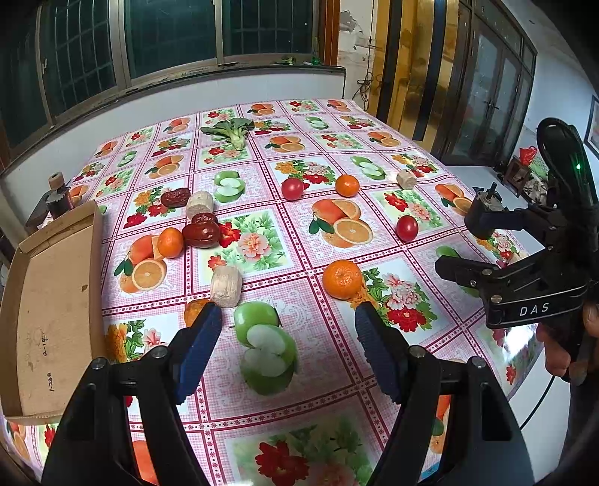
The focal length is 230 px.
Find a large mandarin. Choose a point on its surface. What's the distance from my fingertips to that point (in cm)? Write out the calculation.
Where the fingertips would meet: pixel (287, 305), depth ≈ 13.1 cm
Large mandarin: pixel (343, 273), depth ≈ 19.9 cm
Ahead = object depth - fingertip depth = 19.9 - 13.1 = 6.8 cm
Right of the fingertips ≈ 4.9 cm
Down from the fingertips ≈ -0.9 cm
Distance = √(ahead² + right² + down²) = √(6.8² + 4.9² + (-0.9)²) = 8.4 cm
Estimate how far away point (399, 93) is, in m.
1.10
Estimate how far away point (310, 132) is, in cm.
49.2
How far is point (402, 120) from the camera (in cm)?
118.5
